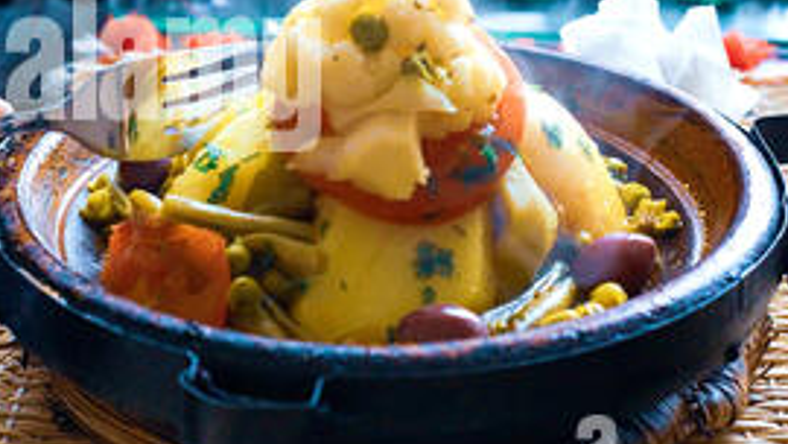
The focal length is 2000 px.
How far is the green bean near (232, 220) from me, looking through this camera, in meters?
The green bean near (232, 220) lies at roughly 0.620 m from the camera.
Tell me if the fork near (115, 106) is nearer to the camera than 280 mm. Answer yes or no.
no
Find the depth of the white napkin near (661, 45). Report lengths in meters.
In camera coordinates, the white napkin near (661, 45) has a depth of 0.783 m.
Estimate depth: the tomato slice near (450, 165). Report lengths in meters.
The camera is separated from the tomato slice near (450, 165) by 0.603 m.
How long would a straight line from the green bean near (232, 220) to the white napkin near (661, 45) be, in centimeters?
The distance from the green bean near (232, 220) to the white napkin near (661, 45) is 24.5 cm.
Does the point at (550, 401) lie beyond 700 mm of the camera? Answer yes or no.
no
